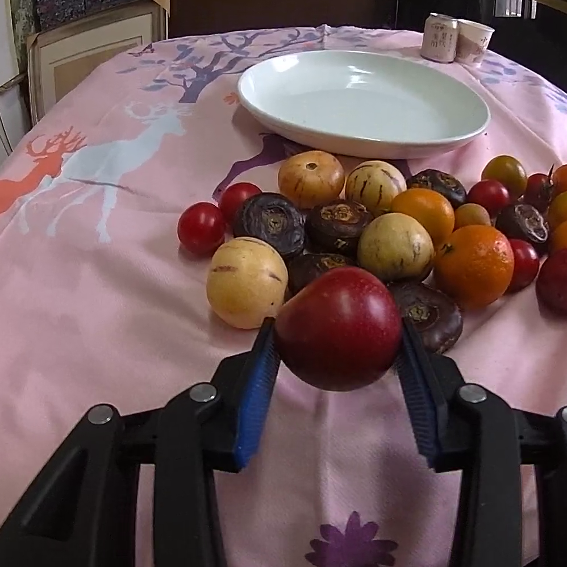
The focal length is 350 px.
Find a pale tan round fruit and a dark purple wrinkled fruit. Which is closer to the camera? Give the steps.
Pale tan round fruit: pixel (248, 275), depth ≈ 14.1 cm
Dark purple wrinkled fruit: pixel (267, 217), depth ≈ 18.5 cm
Compare the depths: 14.1 < 18.5
Answer: pale tan round fruit
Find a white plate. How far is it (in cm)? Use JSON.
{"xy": [358, 104], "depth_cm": 35.4}
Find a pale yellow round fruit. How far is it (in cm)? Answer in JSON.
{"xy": [374, 180], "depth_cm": 21.4}
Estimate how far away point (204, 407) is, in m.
0.07
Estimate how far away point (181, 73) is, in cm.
44.5
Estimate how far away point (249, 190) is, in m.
0.21
